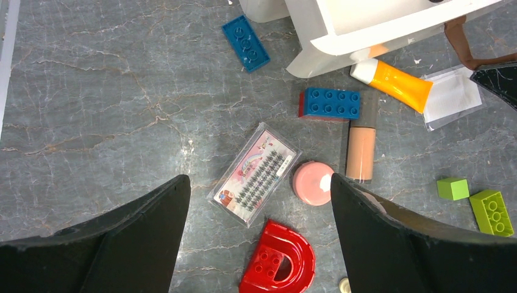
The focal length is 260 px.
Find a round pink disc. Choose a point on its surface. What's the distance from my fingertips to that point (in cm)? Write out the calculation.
Where the fingertips would meet: at (259, 180), depth ≈ 14.9 cm
Round pink disc: at (313, 174), depth ≈ 32.7 cm
Forward = object depth − fingertip depth = 32.7 − 14.9 = 17.8 cm
Right of the fingertips ≈ 6.4 cm
Down from the fingertips ≈ 1.5 cm
Distance = √(forward² + right² + down²) = √(17.8² + 6.4² + 1.5²) = 19.0 cm
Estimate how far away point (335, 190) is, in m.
0.137
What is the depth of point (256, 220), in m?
0.335
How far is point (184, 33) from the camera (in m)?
0.322
